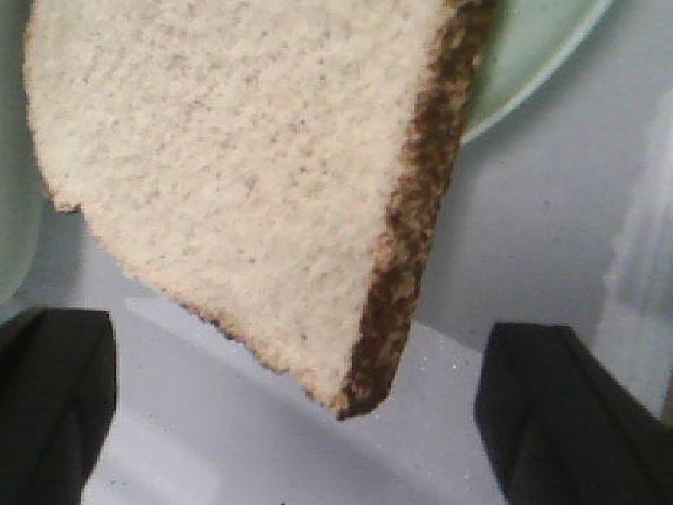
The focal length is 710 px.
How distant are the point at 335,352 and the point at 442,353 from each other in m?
0.04

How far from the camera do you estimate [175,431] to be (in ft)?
0.85

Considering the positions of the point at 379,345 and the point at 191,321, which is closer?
the point at 379,345

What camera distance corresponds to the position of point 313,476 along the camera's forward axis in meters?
0.22

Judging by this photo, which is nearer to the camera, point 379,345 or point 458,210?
point 379,345

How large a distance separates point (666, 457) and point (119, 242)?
0.15 m

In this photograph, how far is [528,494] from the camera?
9.2cm

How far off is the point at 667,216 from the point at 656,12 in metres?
0.04

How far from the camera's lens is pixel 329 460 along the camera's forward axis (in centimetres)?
21.7

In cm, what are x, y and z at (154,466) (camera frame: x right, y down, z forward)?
(-6.9, 8.1, 27.2)

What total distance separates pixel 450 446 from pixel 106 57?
13.8 cm

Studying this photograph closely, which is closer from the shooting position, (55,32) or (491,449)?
(491,449)

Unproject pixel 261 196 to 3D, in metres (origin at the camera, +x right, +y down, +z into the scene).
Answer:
(-0.017, -0.013, 0.161)

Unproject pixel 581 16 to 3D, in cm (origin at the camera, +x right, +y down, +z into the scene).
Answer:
(4.7, -4.5, 13.7)

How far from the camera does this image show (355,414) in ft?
0.51

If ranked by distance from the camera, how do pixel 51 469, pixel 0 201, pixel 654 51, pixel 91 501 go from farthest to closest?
pixel 91 501, pixel 0 201, pixel 654 51, pixel 51 469

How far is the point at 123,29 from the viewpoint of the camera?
181mm

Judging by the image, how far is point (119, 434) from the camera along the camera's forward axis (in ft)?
0.93

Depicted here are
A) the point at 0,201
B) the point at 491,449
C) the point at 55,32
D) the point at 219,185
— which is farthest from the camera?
the point at 0,201

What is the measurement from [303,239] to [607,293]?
0.07 meters

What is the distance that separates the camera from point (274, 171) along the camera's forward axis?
15.8 centimetres

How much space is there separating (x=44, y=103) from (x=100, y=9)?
0.04m

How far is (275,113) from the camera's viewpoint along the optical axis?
6.15 inches
